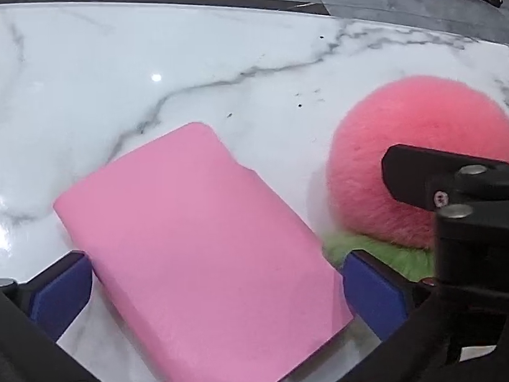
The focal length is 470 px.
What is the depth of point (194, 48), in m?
0.279
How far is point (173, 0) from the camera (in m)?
1.122
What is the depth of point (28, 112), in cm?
22.6
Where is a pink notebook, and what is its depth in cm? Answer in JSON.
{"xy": [222, 282], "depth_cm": 14.7}
